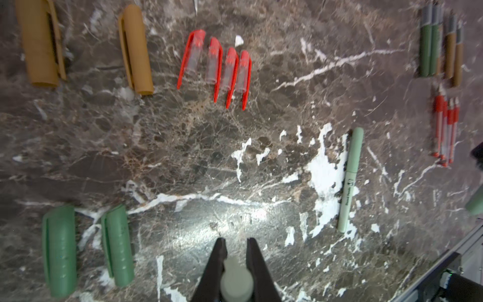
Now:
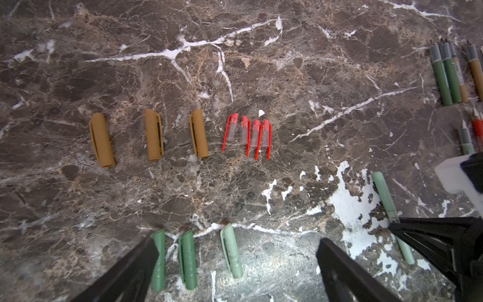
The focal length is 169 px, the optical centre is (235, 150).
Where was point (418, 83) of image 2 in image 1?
[406, 47]
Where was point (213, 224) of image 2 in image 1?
[160, 195]
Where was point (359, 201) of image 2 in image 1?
[335, 168]
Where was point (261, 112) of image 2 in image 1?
[239, 39]
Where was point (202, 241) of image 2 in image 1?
[142, 218]
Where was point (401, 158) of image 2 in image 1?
[377, 126]
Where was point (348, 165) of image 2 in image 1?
[331, 128]
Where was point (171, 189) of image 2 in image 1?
[85, 142]
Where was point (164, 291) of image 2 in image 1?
[80, 291]
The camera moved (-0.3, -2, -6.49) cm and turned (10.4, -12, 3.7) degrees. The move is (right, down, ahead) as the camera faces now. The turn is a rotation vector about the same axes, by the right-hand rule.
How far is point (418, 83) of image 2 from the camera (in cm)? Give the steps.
In image 1: (406, 47)
Lens distortion: small, but non-square pixels can throw off triangulation
Estimated depth ~ 31.2 cm
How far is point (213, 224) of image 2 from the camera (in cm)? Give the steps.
In image 1: (160, 195)
Lens distortion: small, but non-square pixels can throw off triangulation
Estimated depth ~ 21.3 cm
